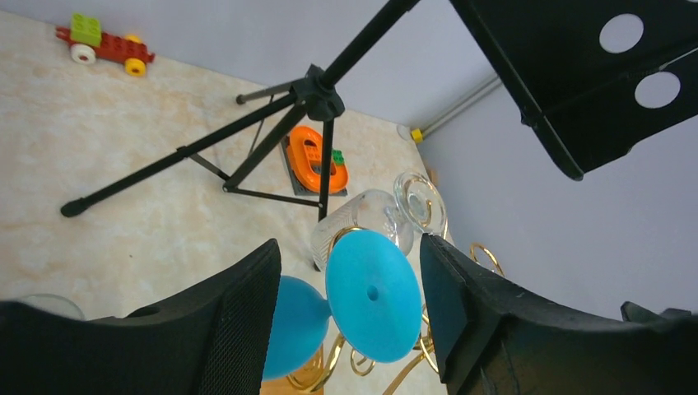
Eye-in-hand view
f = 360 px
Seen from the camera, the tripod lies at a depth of 37.9 centimetres.
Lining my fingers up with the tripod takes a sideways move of 4.4 centimetres left.
